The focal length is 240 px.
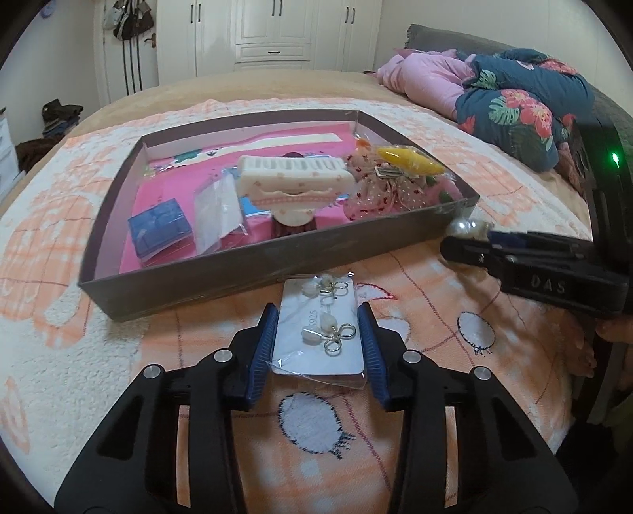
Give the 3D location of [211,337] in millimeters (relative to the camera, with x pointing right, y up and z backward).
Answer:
(-54, -45, -113)

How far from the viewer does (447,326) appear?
129 millimetres

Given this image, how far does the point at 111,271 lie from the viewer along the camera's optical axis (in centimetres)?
12.1

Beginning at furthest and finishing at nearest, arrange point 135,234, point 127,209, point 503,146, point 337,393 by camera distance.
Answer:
point 503,146
point 127,209
point 135,234
point 337,393

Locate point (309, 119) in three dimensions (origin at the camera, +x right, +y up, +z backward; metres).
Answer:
(-0.009, 0.178, -0.295)

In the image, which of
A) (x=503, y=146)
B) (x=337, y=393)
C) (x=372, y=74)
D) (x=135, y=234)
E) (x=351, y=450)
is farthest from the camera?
(x=372, y=74)

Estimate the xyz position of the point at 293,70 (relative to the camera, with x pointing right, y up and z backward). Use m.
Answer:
(-0.137, 1.117, -1.191)

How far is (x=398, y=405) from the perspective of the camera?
6.1cm

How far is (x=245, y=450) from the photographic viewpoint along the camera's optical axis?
2.96 inches

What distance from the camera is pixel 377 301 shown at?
0.141m

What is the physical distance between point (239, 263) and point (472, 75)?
87.8 centimetres

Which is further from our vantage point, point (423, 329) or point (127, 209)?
point (127, 209)

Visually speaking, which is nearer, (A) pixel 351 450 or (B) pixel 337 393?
(A) pixel 351 450

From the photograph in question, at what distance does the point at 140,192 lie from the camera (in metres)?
0.196

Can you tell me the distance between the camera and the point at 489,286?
0.153 m

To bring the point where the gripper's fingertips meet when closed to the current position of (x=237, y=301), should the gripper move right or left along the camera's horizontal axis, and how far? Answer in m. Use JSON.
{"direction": "left", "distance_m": 0.044}

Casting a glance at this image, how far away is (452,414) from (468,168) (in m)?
0.350

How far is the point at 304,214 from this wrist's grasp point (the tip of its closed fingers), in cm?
6.8

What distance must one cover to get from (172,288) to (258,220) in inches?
3.39

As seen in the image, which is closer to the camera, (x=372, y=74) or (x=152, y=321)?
(x=152, y=321)

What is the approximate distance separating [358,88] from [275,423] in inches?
38.63

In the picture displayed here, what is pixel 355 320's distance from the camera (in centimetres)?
11.3

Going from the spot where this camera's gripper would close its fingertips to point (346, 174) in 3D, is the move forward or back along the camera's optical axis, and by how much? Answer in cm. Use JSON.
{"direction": "forward", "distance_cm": 1.9}

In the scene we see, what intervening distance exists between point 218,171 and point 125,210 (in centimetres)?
10.3

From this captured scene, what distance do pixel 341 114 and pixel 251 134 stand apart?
12.8 centimetres

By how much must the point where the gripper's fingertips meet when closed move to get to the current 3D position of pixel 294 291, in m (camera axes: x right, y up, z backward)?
(-0.011, 0.013, -0.001)

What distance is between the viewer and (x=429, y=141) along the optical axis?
358mm
